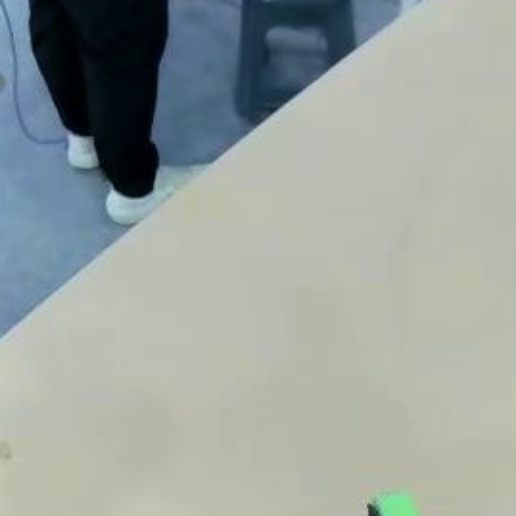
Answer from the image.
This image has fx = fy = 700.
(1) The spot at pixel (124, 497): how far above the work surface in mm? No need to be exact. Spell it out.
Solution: zero millimetres
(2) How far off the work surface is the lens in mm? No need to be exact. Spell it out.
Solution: six hundred forty millimetres
